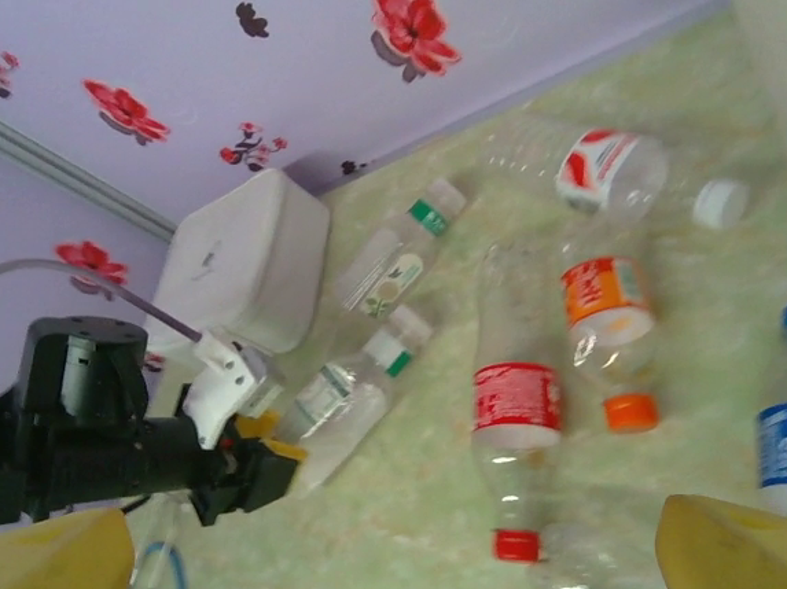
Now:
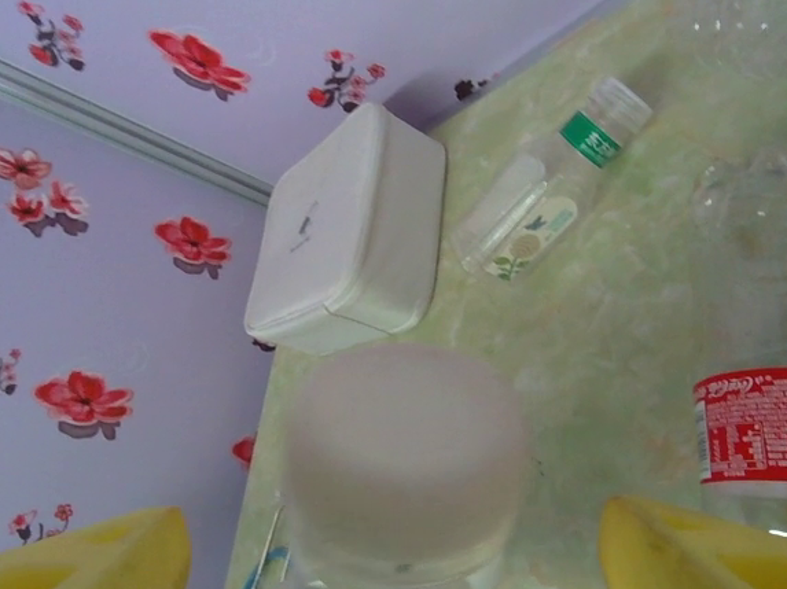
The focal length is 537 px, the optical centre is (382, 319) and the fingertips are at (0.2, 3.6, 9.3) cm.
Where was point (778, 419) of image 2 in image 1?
[508, 390]
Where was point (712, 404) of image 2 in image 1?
[479, 385]
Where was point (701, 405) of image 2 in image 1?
[474, 387]
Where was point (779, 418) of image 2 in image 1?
[509, 390]
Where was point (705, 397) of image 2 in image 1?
[476, 382]
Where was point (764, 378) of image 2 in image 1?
[505, 368]
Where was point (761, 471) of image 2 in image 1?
[497, 420]
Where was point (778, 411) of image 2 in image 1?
[509, 386]
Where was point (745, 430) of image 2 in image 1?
[492, 398]
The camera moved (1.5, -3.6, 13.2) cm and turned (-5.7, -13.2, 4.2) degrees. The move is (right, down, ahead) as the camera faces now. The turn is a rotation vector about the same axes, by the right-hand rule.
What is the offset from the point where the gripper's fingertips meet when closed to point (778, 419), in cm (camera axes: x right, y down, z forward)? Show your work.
In image 1: (508, 390)
Lens distortion: small
With the camera's turn undone = (508, 390) rotated by (5.7, 13.2, -4.2) degrees = (650, 325)
Disparity in x = 650 − 778 = -128 px
Pixels from centre = 650 − 382 = 268 px
Depth = (focal length × move right − pixels from centre × move ahead) / disparity = (537 × 1.5 − 268 × 13.2) / (-128) = (805.5 − 3537.6) / (-128) = -2732.1 / (-128) = 21.3 cm
Right of the camera ≈ 15.9 cm
Down from the camera ≈ 4.0 cm
From the fingertips = (right, down, depth) − fingertips = (15.9, 4.0, 21.3) − (0.2, 3.6, 9.3) = (15.7, 0.4, 12.0) cm
Between the fingers? no
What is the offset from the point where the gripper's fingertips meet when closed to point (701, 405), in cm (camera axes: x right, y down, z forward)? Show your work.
In image 1: (474, 387)
Lens distortion: small
With the camera's turn undone = (474, 387) rotated by (5.7, 13.2, -4.2) degrees = (611, 324)
Disparity in x = 611 − 701 = -90 px
Pixels from centre = 611 − 382 = 229 px
Depth = (focal length × move right − pixels from centre × move ahead) / disparity = (537 × 1.5 − 229 × 13.2) / (-90) = (805.5 − 3022.8) / (-90) = -2217.3 / (-90) = 24.6 cm
Right of the camera ≈ 14.8 cm
Down from the camera ≈ 4.0 cm
From the fingertips = (right, down, depth) − fingertips = (14.8, 4.0, 24.6) − (0.2, 3.6, 9.3) = (14.6, 0.4, 15.3) cm
Between the fingers? no
